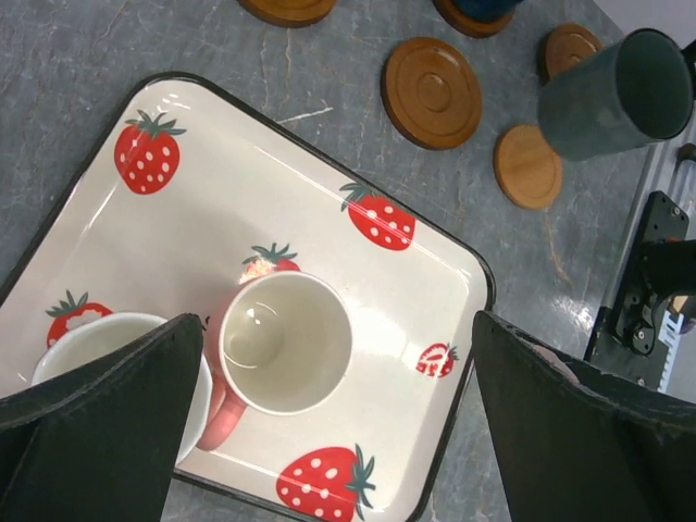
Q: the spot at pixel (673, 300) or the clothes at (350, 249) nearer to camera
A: not in this picture
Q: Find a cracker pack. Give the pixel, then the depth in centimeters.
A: not in frame
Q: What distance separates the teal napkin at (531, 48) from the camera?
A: no teal napkin visible
